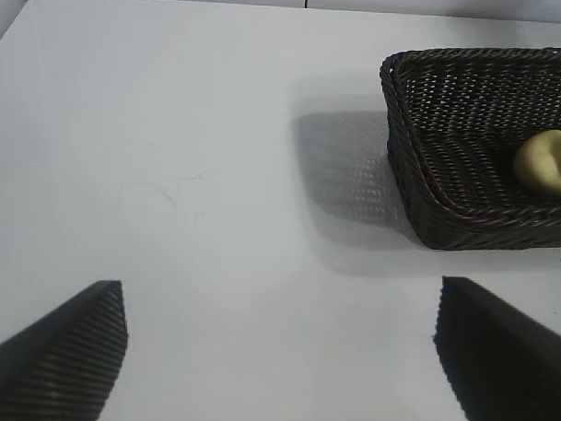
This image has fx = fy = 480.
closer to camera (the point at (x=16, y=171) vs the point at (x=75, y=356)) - The point at (x=75, y=356)
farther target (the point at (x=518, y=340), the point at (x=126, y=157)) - The point at (x=126, y=157)
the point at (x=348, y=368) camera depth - 0.356 metres
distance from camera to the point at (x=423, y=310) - 0.391 metres
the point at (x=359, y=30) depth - 0.651 metres
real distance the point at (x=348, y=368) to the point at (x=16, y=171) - 0.353 metres
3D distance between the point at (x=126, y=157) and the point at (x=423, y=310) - 0.315 metres
